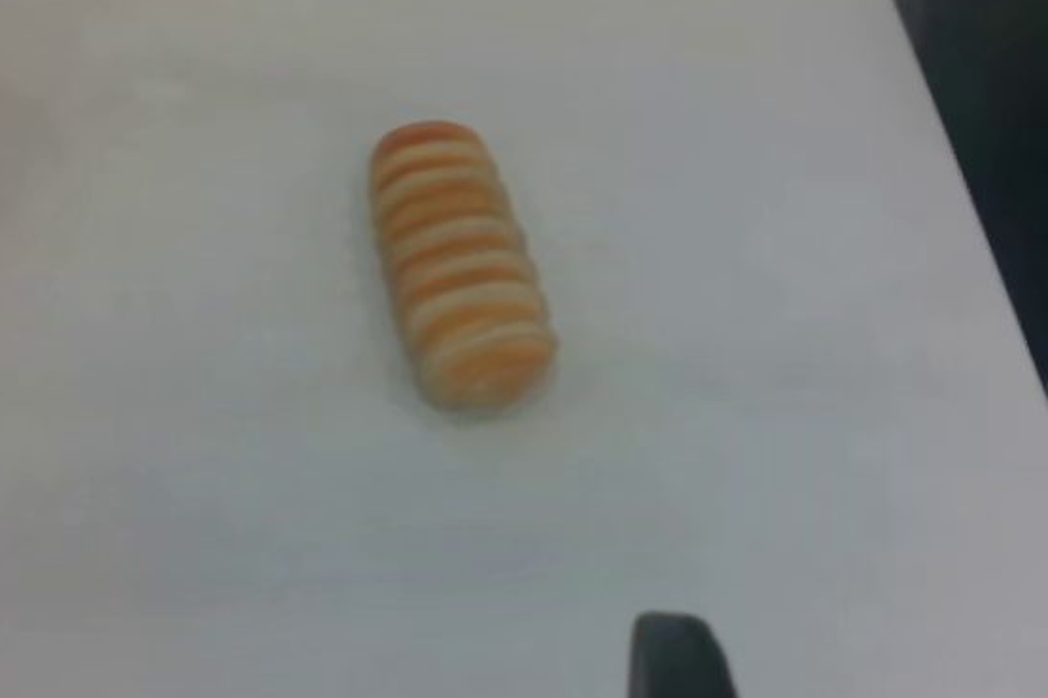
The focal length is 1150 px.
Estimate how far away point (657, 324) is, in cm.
51.5
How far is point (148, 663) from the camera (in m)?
0.428
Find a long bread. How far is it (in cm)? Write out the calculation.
Position in the image: (458, 265)
Edge pixels: (389, 289), (524, 244)
Span in the image = sqrt((524 - 389)^2 + (289 - 244)^2) = 142 px
Real span ≈ 6.1 cm
Distance from the camera = focal length * real span / span in the image = 1150 * 6.1 / 142 = 49.4 cm
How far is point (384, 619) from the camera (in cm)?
43.9
